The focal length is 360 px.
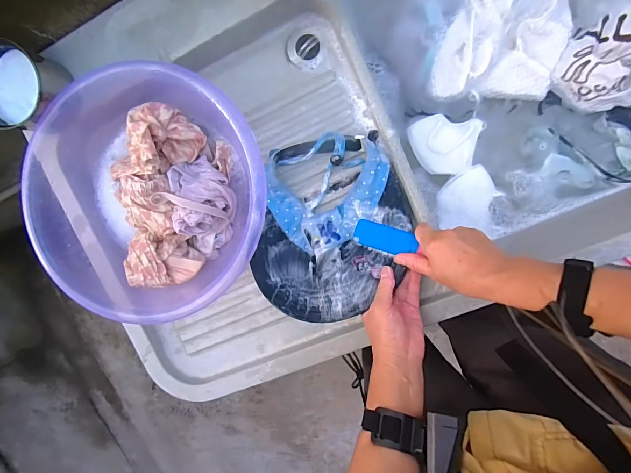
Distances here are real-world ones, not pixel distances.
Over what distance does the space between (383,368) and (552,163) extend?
0.432m

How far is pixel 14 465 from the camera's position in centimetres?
140.0

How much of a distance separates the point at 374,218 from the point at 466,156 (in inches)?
8.36

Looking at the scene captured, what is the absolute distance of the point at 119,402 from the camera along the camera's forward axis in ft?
4.566

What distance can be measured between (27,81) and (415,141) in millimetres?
559

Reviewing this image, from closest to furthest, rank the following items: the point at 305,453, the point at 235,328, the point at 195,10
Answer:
1. the point at 195,10
2. the point at 235,328
3. the point at 305,453

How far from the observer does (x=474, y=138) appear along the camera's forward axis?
1.926 feet

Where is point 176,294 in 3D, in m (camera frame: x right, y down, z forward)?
(-0.200, 0.082, 0.497)

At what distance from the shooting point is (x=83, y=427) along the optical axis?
1405mm

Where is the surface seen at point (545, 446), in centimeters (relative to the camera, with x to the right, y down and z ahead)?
(22.6, 20.7, 37.0)

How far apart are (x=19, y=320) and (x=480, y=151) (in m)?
1.644

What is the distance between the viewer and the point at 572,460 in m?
0.351

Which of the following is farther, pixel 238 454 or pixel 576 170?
pixel 238 454

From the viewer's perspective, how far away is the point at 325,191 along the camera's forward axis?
1.687ft

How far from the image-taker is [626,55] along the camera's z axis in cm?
55.4

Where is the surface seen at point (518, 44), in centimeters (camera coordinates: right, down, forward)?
(30.7, -29.3, 56.8)

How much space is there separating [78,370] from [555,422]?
1.626 metres

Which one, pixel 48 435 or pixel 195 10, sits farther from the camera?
pixel 48 435

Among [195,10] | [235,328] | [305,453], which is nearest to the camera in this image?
[195,10]

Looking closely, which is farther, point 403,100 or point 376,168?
point 403,100

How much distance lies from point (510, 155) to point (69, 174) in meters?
0.677

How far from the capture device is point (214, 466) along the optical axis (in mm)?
1396

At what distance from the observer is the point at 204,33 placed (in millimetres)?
461
